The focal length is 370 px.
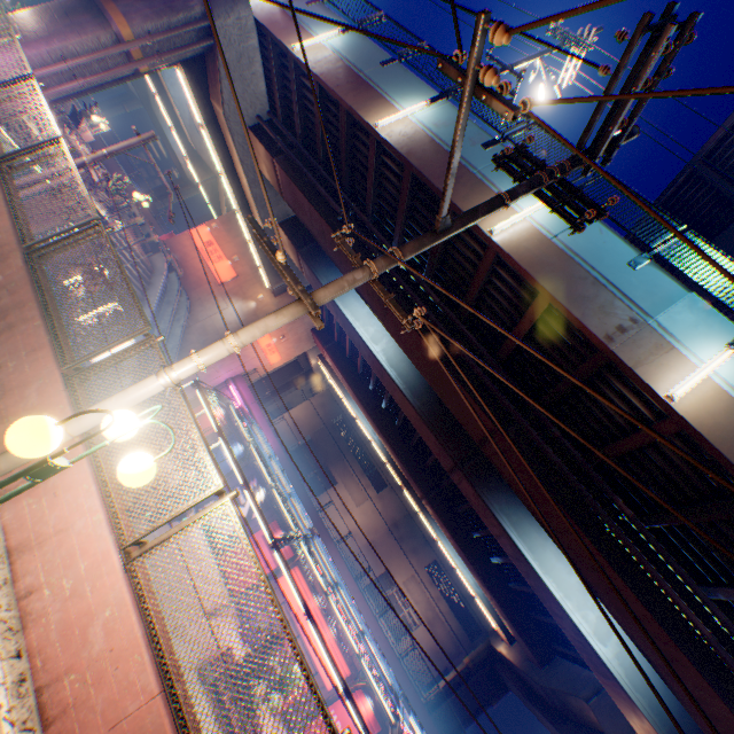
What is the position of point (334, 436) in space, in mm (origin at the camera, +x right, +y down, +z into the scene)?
(-4361, 9258, 48969)

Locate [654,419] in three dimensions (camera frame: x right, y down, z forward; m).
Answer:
(6.05, 1.10, 7.73)

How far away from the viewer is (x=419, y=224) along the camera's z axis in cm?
1163

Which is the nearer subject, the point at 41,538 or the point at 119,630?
the point at 119,630

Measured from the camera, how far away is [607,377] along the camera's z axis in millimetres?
8172

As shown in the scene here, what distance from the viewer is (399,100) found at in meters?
11.1

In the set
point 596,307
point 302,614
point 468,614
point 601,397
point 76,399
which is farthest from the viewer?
point 468,614

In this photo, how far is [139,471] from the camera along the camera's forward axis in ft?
9.70

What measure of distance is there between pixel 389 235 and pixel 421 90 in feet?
14.4

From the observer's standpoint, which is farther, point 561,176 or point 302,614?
point 302,614

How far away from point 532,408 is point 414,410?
6.80m

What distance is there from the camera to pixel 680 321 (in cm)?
766

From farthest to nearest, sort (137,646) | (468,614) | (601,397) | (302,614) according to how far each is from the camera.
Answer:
(468,614), (302,614), (137,646), (601,397)

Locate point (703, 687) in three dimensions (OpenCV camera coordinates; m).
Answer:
(7.39, 7.04, 8.06)

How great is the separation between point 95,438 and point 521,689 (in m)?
30.4

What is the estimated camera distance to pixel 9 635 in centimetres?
348

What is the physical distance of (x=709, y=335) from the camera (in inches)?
296

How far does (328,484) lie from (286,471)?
74.6 ft

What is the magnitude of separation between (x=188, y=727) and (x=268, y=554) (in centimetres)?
2362

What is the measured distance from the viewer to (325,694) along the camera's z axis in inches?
842

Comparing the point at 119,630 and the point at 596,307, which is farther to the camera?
the point at 596,307

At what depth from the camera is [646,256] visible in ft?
27.5

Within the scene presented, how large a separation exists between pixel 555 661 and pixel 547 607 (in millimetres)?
10321
